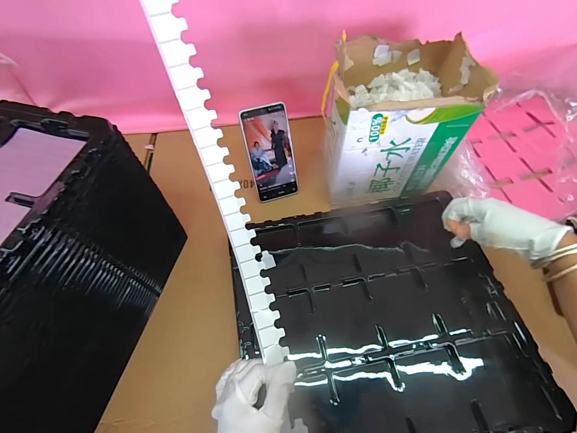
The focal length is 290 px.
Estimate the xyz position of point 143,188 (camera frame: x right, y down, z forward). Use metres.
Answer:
(-0.186, -0.036, 0.373)

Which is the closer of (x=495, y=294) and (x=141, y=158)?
(x=495, y=294)

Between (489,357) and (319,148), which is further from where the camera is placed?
(319,148)

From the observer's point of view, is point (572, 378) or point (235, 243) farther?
point (572, 378)

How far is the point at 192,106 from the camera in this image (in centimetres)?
29.6

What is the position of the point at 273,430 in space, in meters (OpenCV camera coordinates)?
(-0.015, 0.209, 0.284)

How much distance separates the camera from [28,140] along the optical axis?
0.30 meters

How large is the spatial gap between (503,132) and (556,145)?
0.09 metres

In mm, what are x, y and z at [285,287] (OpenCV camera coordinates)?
(-5, 103, 420)

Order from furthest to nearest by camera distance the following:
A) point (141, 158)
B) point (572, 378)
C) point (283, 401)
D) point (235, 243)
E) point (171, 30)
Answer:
point (141, 158) → point (572, 378) → point (235, 243) → point (283, 401) → point (171, 30)

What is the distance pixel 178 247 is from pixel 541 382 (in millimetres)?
525

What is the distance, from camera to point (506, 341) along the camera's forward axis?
1.232 ft

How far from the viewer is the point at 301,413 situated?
0.34 meters

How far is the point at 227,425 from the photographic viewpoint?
291 millimetres

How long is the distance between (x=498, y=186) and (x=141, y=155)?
694 millimetres

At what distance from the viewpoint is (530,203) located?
51.9 cm

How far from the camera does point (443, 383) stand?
0.36 m

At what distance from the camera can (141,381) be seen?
1.305 feet

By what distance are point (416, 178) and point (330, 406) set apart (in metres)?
0.37

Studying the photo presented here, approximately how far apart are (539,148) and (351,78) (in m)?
0.42

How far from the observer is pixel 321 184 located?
56.2cm

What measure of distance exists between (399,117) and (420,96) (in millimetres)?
97

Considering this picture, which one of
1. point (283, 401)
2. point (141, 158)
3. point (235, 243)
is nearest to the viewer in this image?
point (283, 401)
